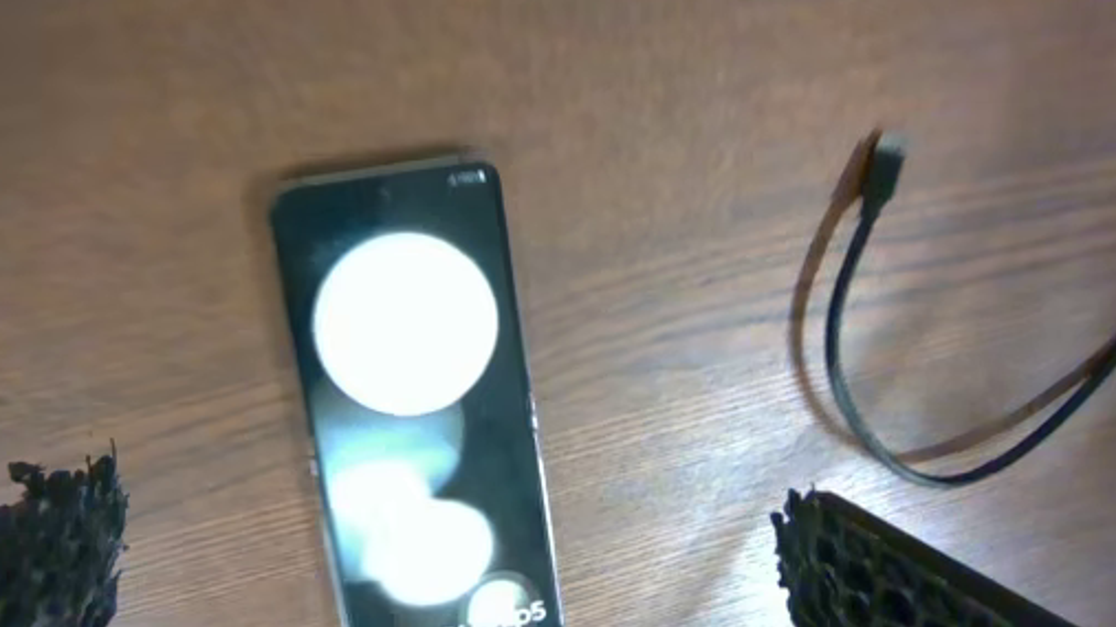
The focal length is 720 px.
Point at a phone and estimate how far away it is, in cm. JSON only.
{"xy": [388, 229], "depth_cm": 21.9}
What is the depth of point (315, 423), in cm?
22.2
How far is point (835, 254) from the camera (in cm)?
25.4
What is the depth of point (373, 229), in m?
0.218
